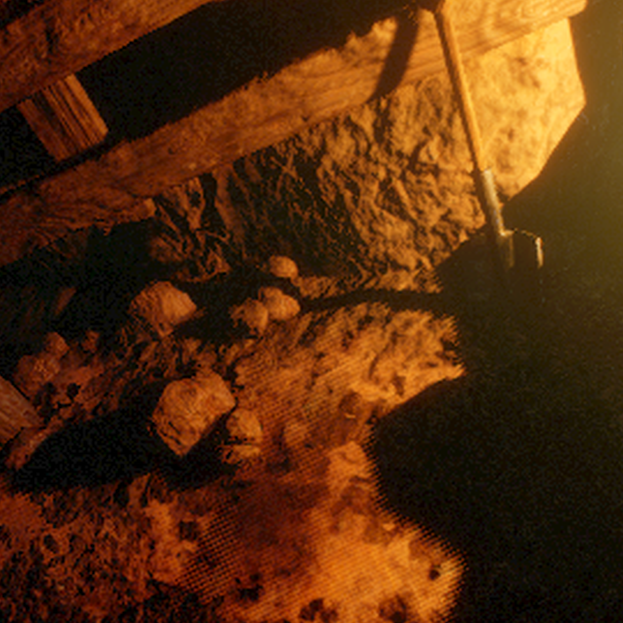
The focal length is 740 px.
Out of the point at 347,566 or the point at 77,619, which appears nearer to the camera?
the point at 347,566

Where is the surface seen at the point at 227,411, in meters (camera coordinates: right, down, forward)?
(-0.35, 0.41, 2.96)

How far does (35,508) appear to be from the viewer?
309cm

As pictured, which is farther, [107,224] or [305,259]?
[305,259]

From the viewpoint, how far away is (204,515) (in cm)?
281

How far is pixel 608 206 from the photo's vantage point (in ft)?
9.41

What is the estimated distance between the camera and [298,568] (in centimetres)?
234

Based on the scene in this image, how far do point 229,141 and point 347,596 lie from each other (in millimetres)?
1583

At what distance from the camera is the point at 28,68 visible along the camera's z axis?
2401 mm

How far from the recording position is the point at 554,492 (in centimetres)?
227

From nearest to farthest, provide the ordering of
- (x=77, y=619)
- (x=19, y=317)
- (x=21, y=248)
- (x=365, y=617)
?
(x=365, y=617), (x=77, y=619), (x=21, y=248), (x=19, y=317)

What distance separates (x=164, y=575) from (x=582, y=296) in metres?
1.79

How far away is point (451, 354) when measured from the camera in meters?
2.82

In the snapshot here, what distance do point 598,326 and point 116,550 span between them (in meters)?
1.93

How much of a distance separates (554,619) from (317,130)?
1886 mm

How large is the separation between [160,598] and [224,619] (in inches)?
15.2

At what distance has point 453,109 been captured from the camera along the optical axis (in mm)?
2831

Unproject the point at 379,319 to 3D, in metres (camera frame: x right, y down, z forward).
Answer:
(0.24, 0.05, 3.03)

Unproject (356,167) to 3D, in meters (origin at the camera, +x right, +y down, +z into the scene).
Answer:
(0.14, -0.53, 3.02)

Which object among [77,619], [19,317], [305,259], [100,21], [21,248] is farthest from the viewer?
[19,317]

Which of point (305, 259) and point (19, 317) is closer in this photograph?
point (305, 259)

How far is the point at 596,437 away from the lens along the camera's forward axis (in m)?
2.41

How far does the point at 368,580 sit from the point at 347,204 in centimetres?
152
